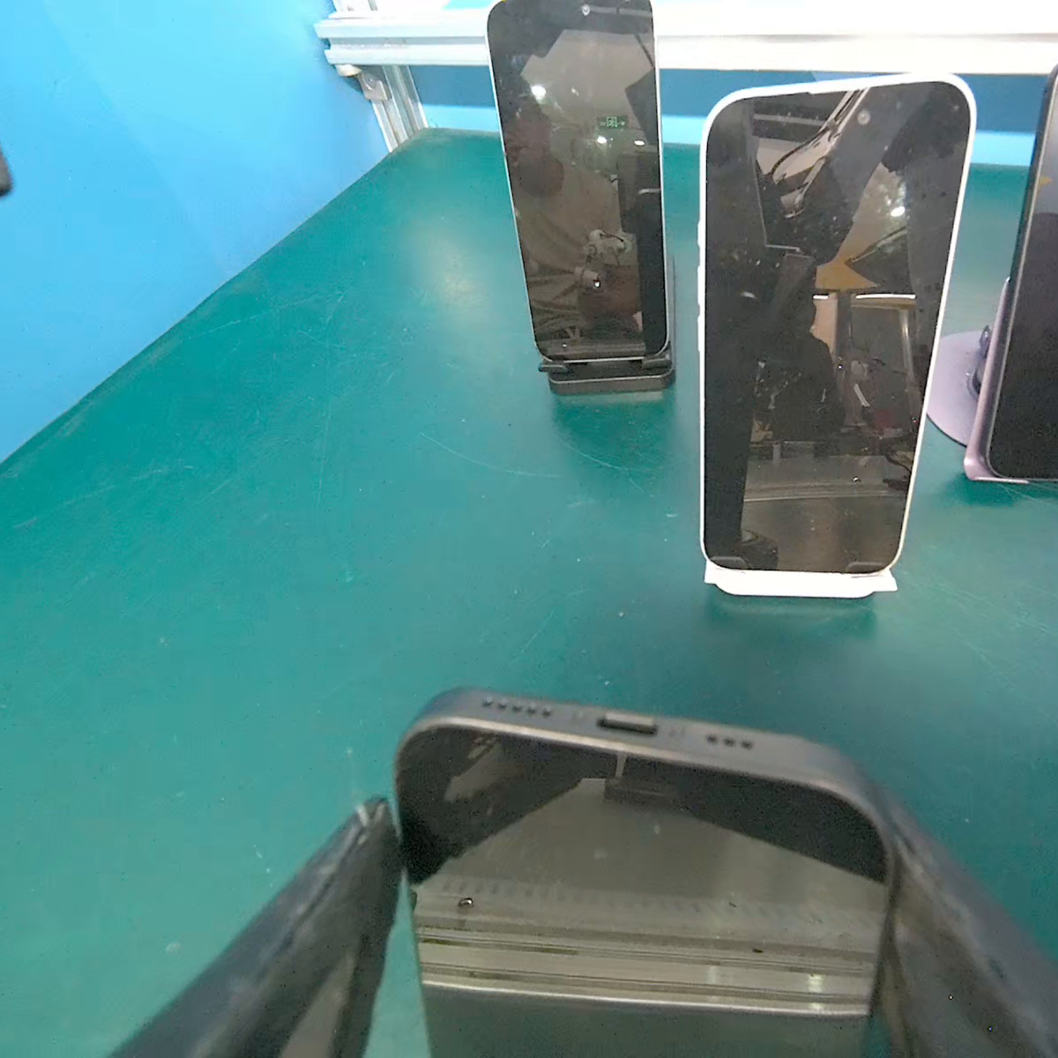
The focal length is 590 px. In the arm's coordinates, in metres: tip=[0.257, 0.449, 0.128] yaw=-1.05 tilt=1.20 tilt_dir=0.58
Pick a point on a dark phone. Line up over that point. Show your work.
Dark phone: at (640, 880)
Spot straight below the gripper: (605, 825)
Gap right in the image ≈ 0.006 m
Gap up in the image ≈ -0.007 m
Image right, in the arm's axes = (cos(yaw), sin(yaw)) = (cos(-1.05), sin(-1.05)) = (0.498, -0.867)
Image up, in the arm's axes = (-sin(yaw), cos(yaw)) = (0.867, 0.498)
Move = gap right * image right + gap up * image up = 0.006 * (0.498, -0.867) + (-0.007) * (0.867, 0.498) = (-0.003, -0.009) m
New position = tip + move = (0.257, 0.449) + (-0.003, -0.009) = (0.254, 0.440) m
Length of the move = sqrt((-0.003)^2 + (-0.009)^2) = 0.009 m
Lined up to begin with (within 0.02 m)? 0.009 < 0.02, so yes
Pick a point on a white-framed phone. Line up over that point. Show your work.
White-framed phone: at (824, 320)
Spot straight below the gripper: (605, 825)
Gap right in the image ≈ 0.068 m
Gap up in the image ≈ 0.134 m
Image right, in the arm's axes = (cos(yaw), sin(yaw)) = (cos(-1.05), sin(-1.05)) = (0.498, -0.867)
Image up, in the arm's axes = (-sin(yaw), cos(yaw)) = (0.867, 0.498)
Move = gap right * image right + gap up * image up = 0.068 * (0.498, -0.867) + 0.134 * (0.867, 0.498) = (0.150, 0.008) m
New position = tip + move = (0.257, 0.449) + (0.150, 0.008) = (0.407, 0.457) m
Length of the move = sqrt(0.150^2 + 0.008^2) = 0.150 m
Lined up to begin with (within 0.02 m)? 0.150 >= 0.02, so no
